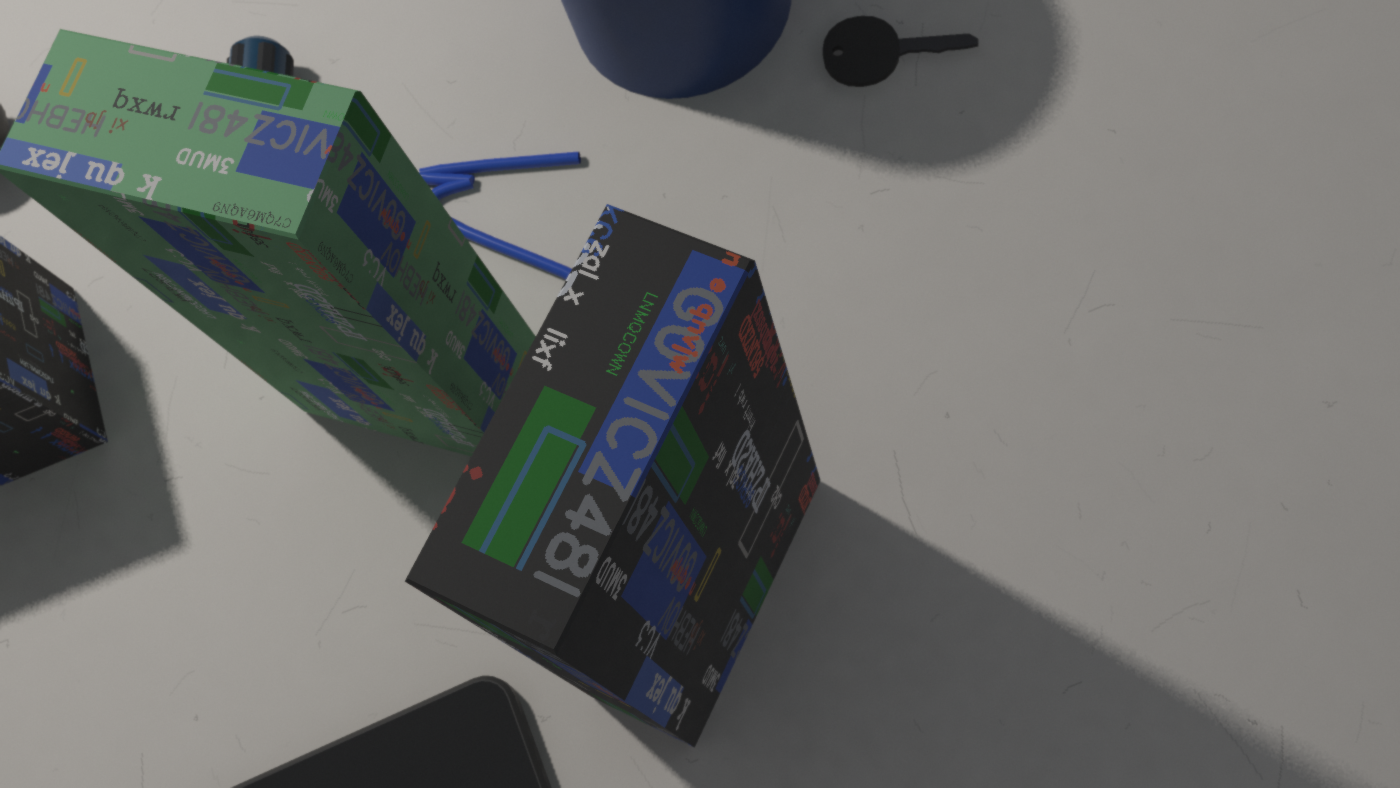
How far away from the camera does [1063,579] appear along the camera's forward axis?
449mm

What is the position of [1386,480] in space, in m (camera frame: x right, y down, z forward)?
(0.206, 0.026, 0.444)

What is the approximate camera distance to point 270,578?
490mm

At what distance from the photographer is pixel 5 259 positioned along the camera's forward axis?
19.47 inches

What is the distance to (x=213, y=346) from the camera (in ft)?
1.716

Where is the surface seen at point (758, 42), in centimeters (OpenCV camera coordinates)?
(2.0, -12.2, 51.5)

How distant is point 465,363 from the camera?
16.76 inches

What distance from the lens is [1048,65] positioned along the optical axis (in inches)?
19.98

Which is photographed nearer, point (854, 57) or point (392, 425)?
point (392, 425)

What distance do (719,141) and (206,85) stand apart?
0.216 metres

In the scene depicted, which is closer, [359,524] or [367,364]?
[367,364]

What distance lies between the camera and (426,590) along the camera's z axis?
0.986 ft

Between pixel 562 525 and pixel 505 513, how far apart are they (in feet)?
0.041

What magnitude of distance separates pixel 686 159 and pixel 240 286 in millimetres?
189

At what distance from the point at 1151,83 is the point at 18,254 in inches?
15.33

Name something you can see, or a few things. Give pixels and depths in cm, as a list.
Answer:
- box [633,479]: 30.1 cm

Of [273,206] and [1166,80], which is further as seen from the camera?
[1166,80]

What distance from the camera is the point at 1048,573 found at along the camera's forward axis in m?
0.450
